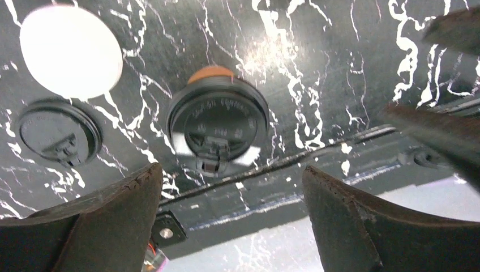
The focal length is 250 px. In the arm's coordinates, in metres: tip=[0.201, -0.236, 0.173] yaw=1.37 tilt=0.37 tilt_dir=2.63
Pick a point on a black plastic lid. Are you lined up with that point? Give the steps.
Black plastic lid: at (59, 132)
Spot straight below the gripper: (224, 125)
Gap right in the picture ≈ -0.182 m
Gap up in the picture ≈ -0.042 m
Picture right, in the arm's axes = (cos(yaw), sin(yaw)) = (cos(1.37), sin(1.37)) = (0.199, 0.980)
Picture up, in the arm's axes = (-sin(yaw), cos(yaw)) = (-0.980, 0.199)
Move = gap right · picture right + gap up · picture up = -0.182 · (0.199, 0.980) + (-0.042) · (-0.980, 0.199) = (0.005, -0.187) m
New position = tip + move = (0.201, -0.236) + (0.005, -0.187) = (0.206, -0.423) m
Distance to move = √(0.005² + (-0.187)²) = 0.187 m
Lined up (within 0.02 m)? 0.187 ≥ 0.02, so no
